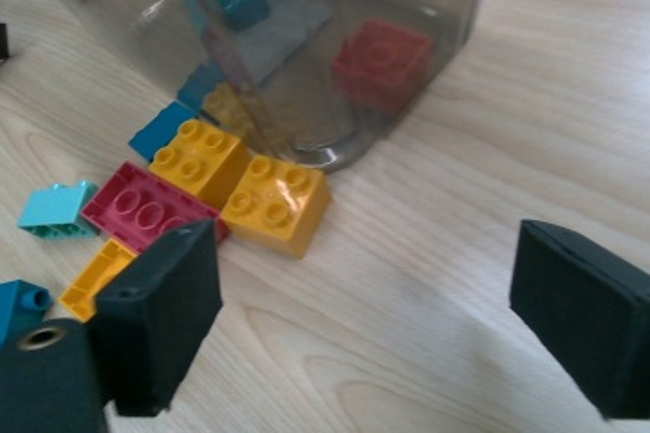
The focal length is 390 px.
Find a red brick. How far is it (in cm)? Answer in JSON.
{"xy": [383, 62], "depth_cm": 13.7}
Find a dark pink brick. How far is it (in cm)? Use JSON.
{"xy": [145, 211], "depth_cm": 17.1}
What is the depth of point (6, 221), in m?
0.201
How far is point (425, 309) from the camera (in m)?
0.138
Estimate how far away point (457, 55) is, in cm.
19.0
